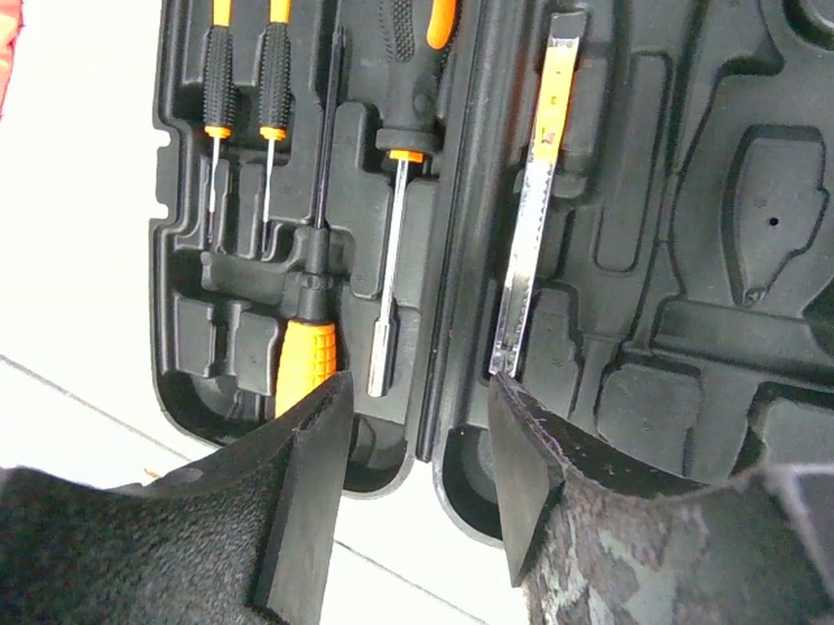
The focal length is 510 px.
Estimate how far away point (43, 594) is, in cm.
3.4
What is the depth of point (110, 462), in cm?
32.3
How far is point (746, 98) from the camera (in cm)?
17.3
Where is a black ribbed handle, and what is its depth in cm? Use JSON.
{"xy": [218, 97], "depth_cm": 22.5}
